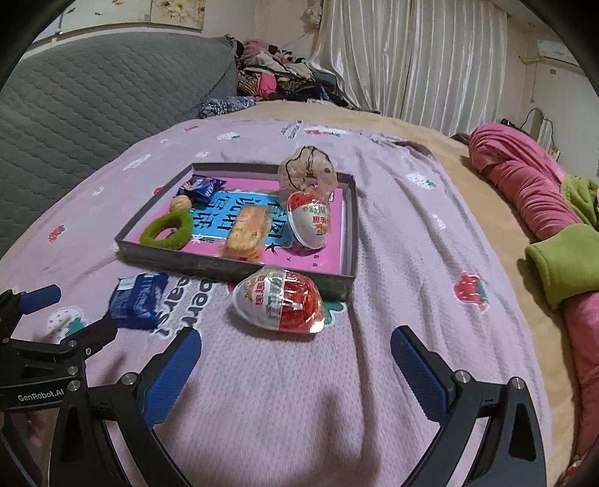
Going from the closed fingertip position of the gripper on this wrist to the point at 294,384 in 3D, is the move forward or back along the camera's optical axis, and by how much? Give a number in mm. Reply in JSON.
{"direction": "forward", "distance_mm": 27}

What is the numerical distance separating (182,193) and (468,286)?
1.415ft

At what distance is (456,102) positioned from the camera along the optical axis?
1632 millimetres

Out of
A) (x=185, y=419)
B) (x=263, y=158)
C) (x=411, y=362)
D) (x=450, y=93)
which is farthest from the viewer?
(x=450, y=93)

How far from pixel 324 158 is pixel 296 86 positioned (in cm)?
162.5

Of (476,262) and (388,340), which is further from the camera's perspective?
(476,262)

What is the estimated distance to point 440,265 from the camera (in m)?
0.255

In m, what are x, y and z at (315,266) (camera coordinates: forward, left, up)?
(0.250, -0.020, -0.005)

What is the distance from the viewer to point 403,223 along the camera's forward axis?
0.313 meters

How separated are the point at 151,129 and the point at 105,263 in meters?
0.806

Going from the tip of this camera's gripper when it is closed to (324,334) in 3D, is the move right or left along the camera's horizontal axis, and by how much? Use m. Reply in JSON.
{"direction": "right", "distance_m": 0.023}

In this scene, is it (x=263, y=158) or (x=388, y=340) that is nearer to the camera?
(x=388, y=340)

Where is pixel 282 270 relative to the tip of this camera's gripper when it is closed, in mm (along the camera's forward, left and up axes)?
(61, 13, 30)

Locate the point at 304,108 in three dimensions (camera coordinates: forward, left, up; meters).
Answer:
(1.067, -0.039, 0.844)

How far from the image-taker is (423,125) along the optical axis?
1940mm

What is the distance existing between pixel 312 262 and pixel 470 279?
0.684 ft

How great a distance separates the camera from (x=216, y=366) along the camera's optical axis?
0.162m

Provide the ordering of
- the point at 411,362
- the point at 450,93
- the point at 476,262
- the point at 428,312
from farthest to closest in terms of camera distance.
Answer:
the point at 450,93
the point at 476,262
the point at 428,312
the point at 411,362

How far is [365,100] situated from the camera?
74.45 inches

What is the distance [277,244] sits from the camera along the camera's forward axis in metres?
0.274

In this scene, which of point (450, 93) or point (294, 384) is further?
point (450, 93)

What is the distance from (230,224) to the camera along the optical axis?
29.6 cm

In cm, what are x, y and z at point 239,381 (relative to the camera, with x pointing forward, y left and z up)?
(15.5, 4.4, -9.1)

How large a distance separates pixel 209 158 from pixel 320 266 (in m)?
0.378

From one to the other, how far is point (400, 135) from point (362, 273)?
85.9 centimetres

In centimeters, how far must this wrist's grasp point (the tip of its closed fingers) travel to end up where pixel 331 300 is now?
9.9

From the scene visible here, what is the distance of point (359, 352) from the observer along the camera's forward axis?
0.178 meters
